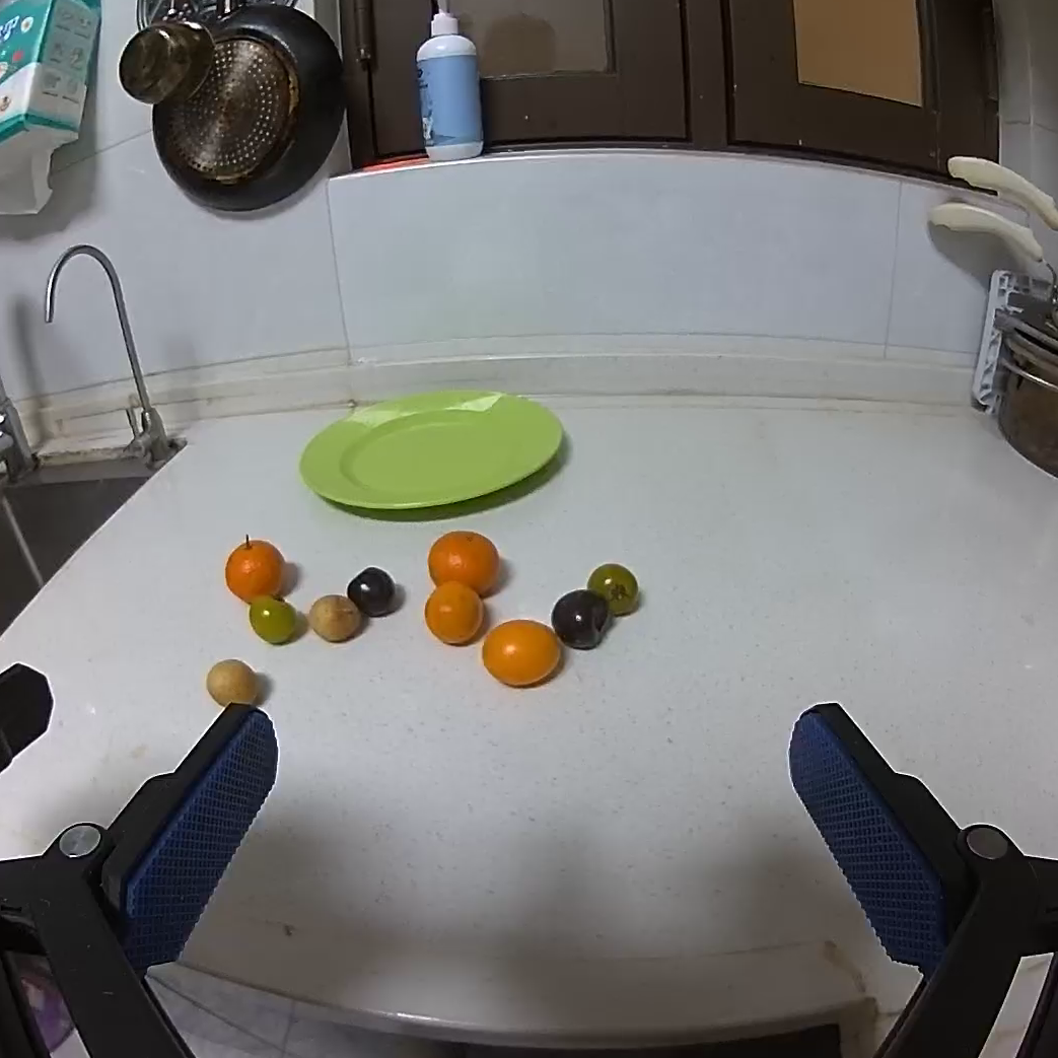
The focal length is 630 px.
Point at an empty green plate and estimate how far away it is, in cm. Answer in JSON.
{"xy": [430, 450], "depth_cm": 52.6}
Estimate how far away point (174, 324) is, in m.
0.620
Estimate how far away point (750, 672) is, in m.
0.298
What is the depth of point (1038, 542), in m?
0.369
